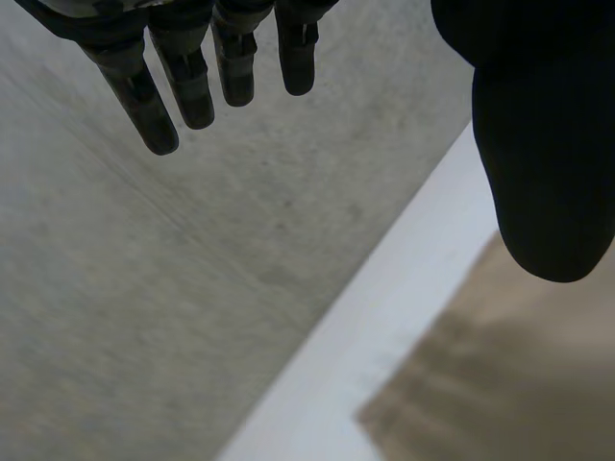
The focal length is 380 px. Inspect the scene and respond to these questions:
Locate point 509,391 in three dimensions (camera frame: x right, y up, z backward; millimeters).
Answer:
(118, -93, -219)

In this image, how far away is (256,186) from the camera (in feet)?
2.05

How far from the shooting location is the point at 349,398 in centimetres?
36.1

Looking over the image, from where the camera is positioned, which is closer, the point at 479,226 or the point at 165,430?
the point at 479,226

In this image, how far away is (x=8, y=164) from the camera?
20.74 inches

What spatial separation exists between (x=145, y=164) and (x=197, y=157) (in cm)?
7.9

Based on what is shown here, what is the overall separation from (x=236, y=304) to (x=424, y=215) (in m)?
0.32

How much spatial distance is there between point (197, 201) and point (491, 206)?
16.48 inches

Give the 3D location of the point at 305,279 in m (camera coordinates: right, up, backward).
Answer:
(-0.006, -0.076, -0.625)

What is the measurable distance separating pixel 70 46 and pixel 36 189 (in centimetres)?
23.1

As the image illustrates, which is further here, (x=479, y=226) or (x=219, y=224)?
(x=219, y=224)

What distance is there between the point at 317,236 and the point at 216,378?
274 millimetres

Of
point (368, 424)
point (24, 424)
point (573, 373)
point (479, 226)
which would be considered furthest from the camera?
point (24, 424)

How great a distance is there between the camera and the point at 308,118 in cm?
67.3

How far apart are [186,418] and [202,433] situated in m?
0.03

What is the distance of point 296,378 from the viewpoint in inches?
20.26

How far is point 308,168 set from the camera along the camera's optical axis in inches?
25.92

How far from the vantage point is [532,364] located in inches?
8.66

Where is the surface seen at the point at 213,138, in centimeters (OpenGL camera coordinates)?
(-15.5, 15.6, -61.8)

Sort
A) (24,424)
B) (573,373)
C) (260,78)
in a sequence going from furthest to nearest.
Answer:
(260,78) > (24,424) > (573,373)

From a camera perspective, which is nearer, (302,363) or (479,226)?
(479,226)

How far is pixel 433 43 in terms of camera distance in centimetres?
78.4

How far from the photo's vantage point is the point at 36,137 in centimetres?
54.3
